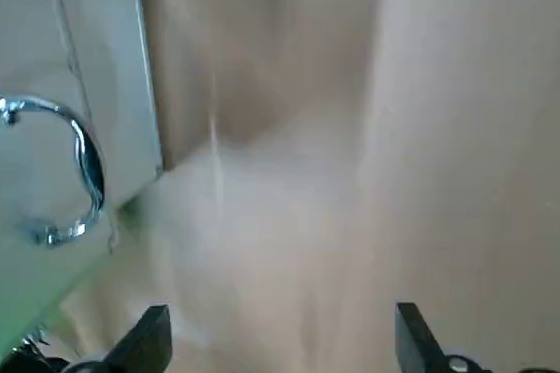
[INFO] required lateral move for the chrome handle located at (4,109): Left.
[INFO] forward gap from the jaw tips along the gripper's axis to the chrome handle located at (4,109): 11 cm.
